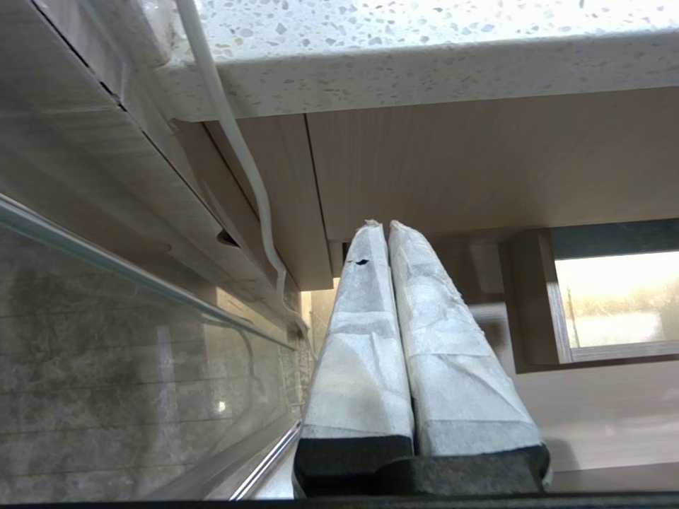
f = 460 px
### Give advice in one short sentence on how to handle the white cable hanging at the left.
Move it aside gently without tugging, so that it doesn't snag or pull loose.

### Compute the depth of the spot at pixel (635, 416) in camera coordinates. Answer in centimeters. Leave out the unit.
69.3

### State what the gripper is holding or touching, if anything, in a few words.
Nothing; its jaws are empty.

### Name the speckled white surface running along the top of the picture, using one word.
Countertop

